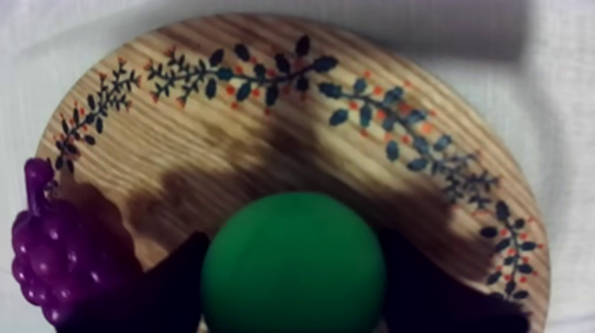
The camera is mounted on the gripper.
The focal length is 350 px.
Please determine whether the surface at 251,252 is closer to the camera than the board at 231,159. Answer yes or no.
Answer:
yes
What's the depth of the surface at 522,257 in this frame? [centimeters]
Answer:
11.8
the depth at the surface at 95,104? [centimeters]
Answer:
13.7
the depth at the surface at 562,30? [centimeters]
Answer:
10.6
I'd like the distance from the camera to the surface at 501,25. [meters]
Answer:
0.111
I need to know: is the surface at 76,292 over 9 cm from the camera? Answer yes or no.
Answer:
yes
